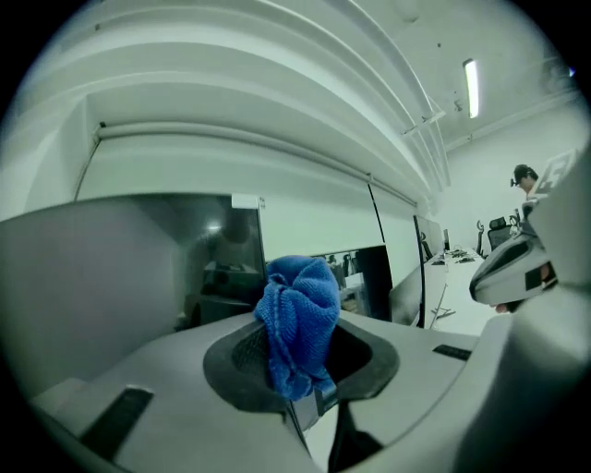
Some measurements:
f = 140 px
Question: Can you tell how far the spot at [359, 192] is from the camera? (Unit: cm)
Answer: 98.1

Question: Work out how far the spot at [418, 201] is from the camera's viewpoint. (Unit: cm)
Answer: 191.1

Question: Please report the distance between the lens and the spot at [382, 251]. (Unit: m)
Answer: 0.952

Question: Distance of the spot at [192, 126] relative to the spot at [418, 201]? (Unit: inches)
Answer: 116.2

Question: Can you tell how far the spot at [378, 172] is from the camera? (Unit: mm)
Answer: 1059

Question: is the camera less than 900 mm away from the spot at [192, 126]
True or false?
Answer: True.

